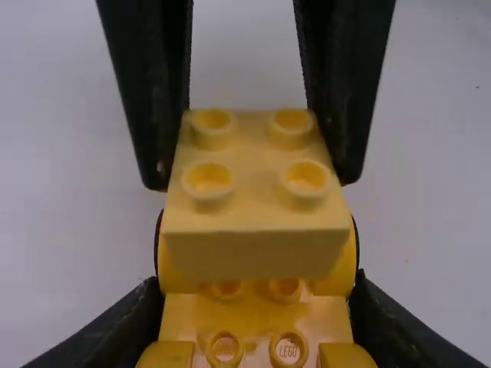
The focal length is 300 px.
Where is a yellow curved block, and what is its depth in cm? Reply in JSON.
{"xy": [334, 356], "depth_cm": 6.9}
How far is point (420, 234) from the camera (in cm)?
12.1
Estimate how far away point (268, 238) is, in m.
0.055
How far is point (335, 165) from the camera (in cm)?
6.1
